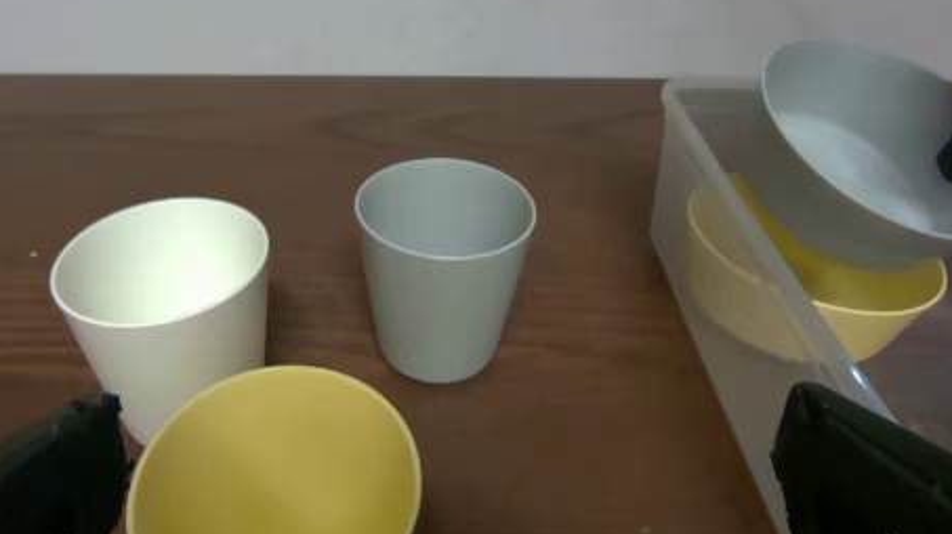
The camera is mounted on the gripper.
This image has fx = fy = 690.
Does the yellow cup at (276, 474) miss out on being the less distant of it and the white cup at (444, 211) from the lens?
no
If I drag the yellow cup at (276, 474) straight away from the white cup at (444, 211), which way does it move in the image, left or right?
left
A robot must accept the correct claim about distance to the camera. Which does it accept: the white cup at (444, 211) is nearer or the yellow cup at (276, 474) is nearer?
the yellow cup is nearer
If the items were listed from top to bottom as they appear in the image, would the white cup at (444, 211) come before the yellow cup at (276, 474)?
yes
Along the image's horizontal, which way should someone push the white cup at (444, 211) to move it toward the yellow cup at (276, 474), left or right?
left
